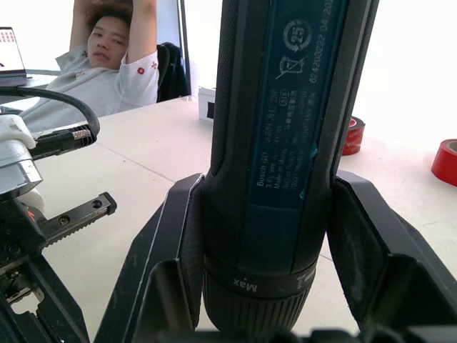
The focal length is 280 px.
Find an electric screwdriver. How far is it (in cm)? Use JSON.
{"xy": [293, 53], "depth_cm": 5.9}
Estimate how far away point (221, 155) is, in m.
0.07
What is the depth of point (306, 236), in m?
0.08
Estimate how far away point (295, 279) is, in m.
0.08
